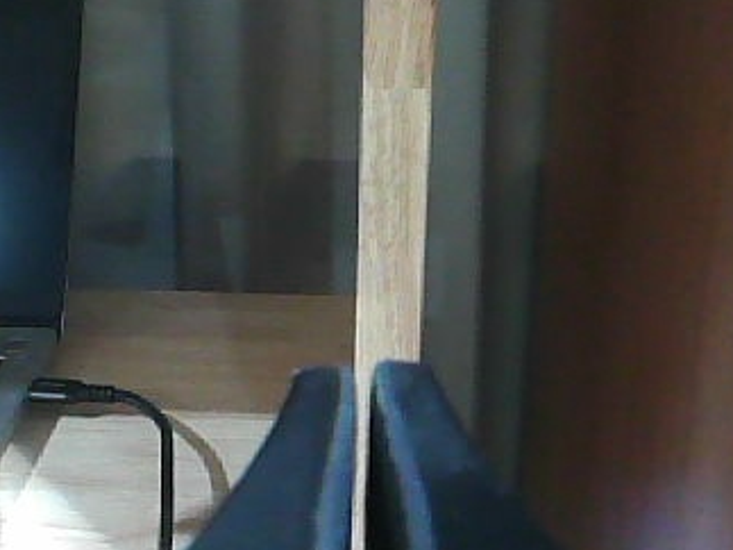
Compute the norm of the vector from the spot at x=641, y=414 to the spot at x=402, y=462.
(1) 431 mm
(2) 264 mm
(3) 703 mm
1
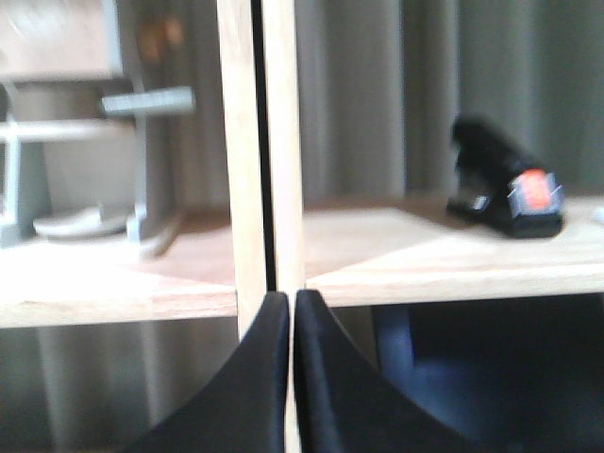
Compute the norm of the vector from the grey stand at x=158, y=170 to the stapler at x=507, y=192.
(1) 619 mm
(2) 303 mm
2
